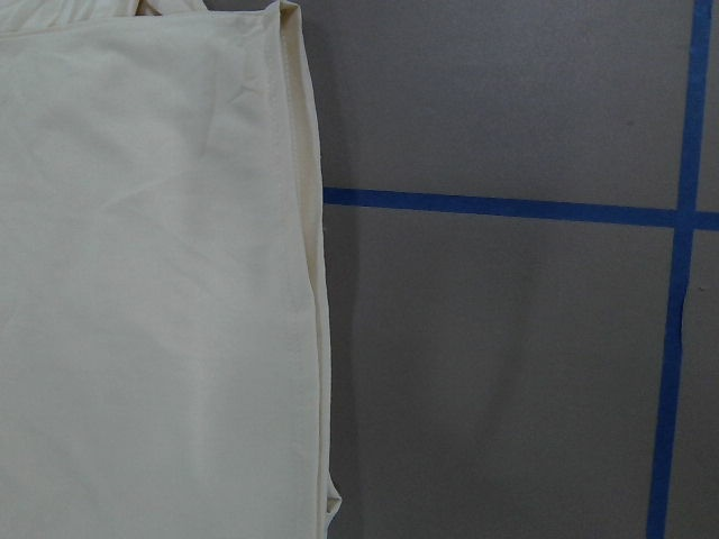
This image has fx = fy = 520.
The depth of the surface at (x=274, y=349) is 31 cm.
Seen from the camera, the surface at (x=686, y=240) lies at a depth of 29 cm.
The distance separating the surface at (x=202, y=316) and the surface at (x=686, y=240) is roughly 28 cm.
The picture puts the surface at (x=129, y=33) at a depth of 32 cm.
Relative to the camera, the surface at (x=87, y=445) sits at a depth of 32 cm.
